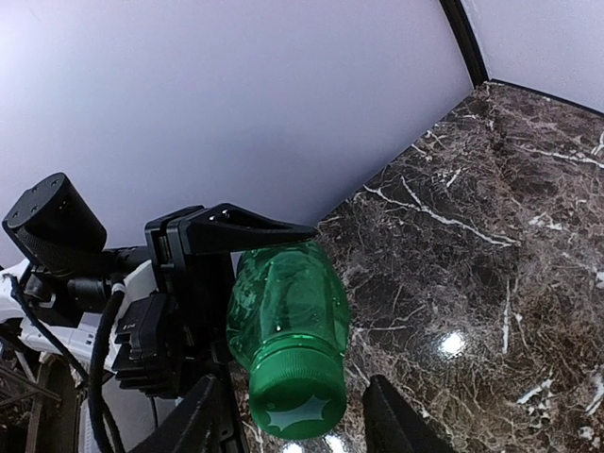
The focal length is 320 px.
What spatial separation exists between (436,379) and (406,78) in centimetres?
50.0

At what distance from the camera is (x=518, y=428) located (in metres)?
0.207

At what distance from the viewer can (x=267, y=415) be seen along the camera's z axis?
0.086 metres

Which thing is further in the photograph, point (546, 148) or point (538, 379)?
point (546, 148)

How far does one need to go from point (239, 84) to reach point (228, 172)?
14.2 cm

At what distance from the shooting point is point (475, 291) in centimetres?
32.4

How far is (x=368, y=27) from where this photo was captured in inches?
18.33

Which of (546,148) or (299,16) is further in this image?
(299,16)

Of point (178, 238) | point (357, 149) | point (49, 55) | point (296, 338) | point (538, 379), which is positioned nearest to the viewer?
point (296, 338)

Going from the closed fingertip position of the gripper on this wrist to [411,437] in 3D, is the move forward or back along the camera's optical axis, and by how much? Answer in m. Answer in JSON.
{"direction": "back", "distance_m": 0.037}

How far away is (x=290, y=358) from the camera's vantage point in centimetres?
9.1

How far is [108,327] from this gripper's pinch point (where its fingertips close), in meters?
0.086

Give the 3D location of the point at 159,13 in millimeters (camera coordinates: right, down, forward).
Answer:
(-189, -301, 360)

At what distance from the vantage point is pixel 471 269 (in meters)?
0.342

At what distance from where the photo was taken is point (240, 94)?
1.505 ft

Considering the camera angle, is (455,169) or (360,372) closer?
(360,372)

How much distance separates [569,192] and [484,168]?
13.7 centimetres

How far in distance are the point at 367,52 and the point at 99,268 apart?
1.665ft

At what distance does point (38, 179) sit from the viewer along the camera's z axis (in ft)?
1.325

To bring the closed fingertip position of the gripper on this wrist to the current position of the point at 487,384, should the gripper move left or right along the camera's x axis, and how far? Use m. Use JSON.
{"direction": "right", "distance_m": 0.191}

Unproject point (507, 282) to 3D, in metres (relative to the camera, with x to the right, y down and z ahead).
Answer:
(0.239, 0.062, 0.304)

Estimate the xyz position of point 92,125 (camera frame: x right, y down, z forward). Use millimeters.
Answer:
(-301, -153, 402)

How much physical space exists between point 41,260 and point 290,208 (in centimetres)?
44.1

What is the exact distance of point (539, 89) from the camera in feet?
1.454

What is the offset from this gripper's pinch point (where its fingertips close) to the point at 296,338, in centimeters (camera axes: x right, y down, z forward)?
(0.1, -1.6, 0.7)

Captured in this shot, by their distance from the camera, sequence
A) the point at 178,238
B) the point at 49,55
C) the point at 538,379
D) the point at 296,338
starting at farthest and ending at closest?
the point at 49,55 → the point at 538,379 → the point at 178,238 → the point at 296,338

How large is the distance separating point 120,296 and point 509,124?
1.848ft
